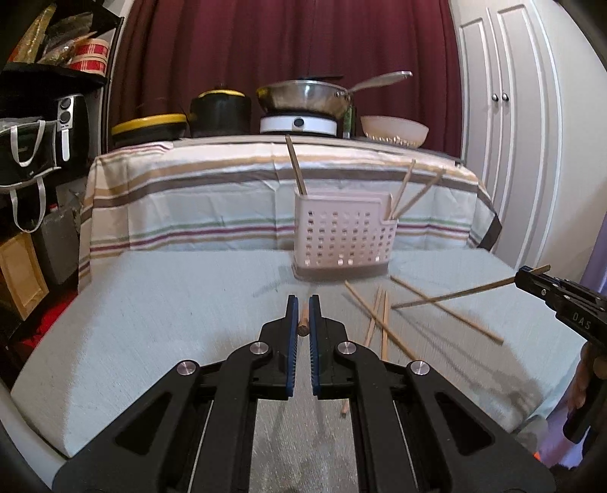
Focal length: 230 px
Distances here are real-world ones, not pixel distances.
The spot at pixel column 494, row 156 and the spot at pixel column 476, row 105 sit about 31.4 cm from each other.
Of the pair the spot at pixel column 205, row 356 and the spot at pixel column 476, row 105, the one farther out is the spot at pixel column 476, row 105.
Seen from the camera, the spot at pixel column 398, row 346 lies at a depth of 26.4 cm.
The distance separating the spot at pixel column 374, row 291 and the spot at pixel column 205, row 356 is roughly 28.4 cm.
